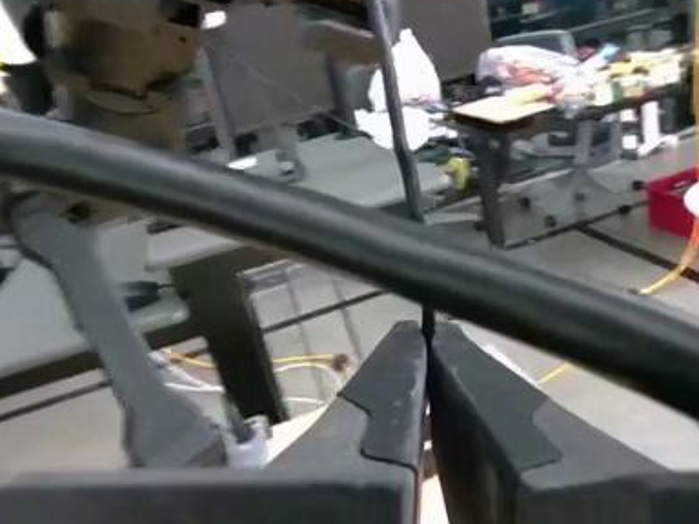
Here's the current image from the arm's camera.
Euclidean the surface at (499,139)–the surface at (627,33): 225.2 cm
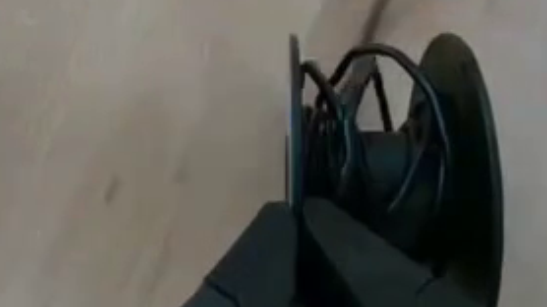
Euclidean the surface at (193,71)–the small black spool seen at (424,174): 6.8 cm
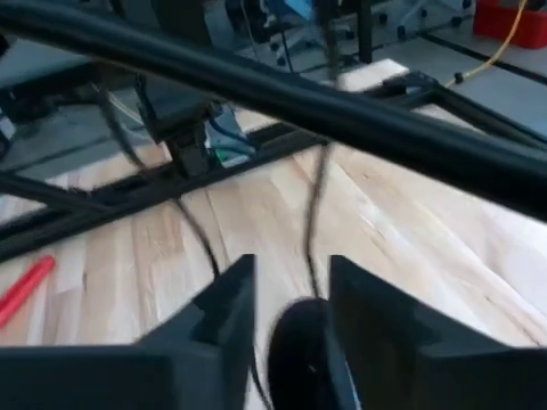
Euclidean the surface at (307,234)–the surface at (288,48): 284.2 cm
